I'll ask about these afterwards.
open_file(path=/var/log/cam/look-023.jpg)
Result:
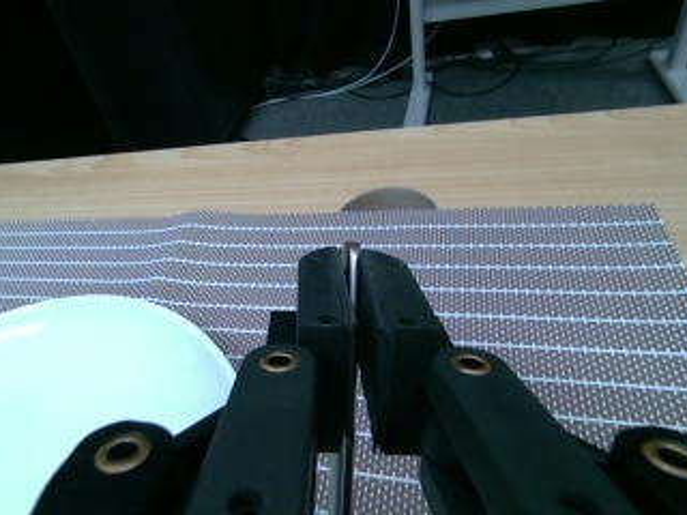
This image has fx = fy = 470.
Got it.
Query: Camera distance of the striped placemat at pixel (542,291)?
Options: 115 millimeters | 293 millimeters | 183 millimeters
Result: 183 millimeters
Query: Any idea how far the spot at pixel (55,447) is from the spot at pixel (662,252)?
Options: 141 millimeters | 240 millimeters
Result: 240 millimeters
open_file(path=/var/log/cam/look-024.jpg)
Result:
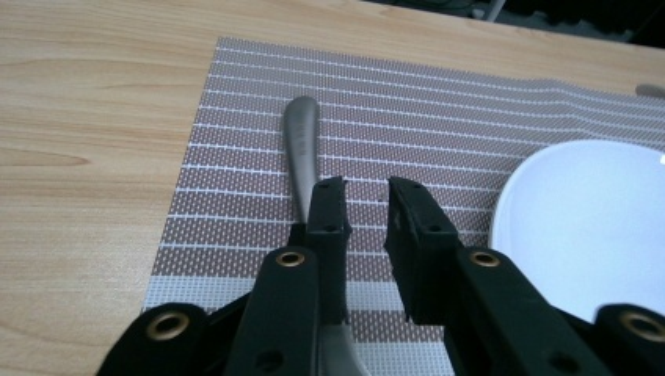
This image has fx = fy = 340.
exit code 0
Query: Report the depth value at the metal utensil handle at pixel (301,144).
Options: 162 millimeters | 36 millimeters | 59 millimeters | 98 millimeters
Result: 162 millimeters
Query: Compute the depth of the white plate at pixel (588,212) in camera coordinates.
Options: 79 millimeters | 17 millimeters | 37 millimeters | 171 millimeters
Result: 171 millimeters
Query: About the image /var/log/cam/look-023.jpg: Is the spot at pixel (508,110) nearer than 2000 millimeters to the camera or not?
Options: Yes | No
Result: Yes
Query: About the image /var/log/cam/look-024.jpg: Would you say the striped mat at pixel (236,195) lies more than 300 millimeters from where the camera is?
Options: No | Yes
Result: No
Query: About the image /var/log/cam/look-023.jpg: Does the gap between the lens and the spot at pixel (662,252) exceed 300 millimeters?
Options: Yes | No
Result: No
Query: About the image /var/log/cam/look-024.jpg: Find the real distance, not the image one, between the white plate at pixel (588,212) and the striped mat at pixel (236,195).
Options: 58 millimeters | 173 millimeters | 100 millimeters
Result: 173 millimeters
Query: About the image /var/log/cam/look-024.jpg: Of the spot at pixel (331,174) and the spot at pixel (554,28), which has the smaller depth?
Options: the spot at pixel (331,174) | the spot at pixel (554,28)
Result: the spot at pixel (331,174)
